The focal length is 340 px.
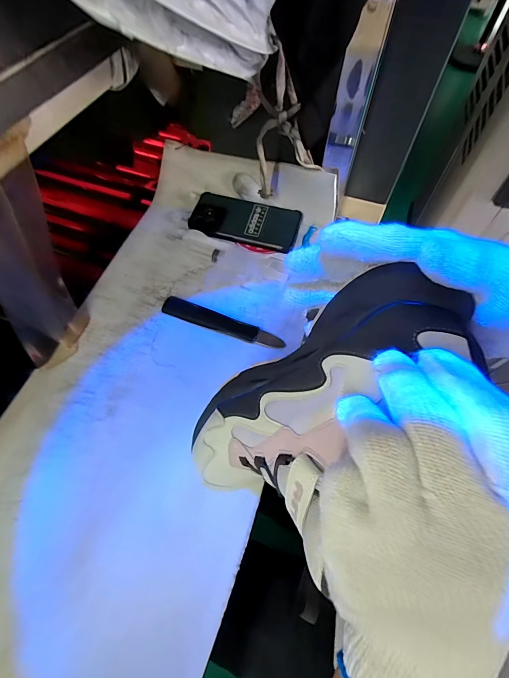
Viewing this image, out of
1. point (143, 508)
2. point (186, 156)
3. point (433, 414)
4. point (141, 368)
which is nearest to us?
point (433, 414)

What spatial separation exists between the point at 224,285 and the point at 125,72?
274 millimetres

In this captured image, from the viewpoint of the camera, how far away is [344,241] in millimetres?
207

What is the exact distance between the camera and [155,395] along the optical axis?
0.41 m

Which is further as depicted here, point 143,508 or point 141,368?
point 141,368

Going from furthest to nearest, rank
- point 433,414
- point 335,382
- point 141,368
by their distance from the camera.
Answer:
point 141,368
point 335,382
point 433,414

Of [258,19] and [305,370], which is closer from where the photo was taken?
[305,370]

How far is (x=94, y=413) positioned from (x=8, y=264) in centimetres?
18.1

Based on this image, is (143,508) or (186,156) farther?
(186,156)

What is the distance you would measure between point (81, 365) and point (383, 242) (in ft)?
1.23

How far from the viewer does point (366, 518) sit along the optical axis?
5.24 inches

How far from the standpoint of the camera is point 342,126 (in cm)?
76.3

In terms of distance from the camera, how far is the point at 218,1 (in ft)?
0.84

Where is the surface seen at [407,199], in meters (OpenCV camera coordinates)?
(0.526, -0.480, 1.178)

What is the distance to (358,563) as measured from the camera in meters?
0.13

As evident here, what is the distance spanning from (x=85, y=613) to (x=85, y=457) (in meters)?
0.14

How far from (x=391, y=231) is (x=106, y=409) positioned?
13.79 inches

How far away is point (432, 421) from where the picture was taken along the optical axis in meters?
0.14

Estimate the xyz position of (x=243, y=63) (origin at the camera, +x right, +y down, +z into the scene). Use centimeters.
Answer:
(-1.0, -26.1, 32.6)

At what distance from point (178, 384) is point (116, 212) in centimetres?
40.8

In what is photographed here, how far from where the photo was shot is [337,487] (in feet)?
0.47

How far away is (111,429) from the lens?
39.2cm

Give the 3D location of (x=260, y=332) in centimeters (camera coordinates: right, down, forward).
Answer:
(0.8, -0.8, 44.8)
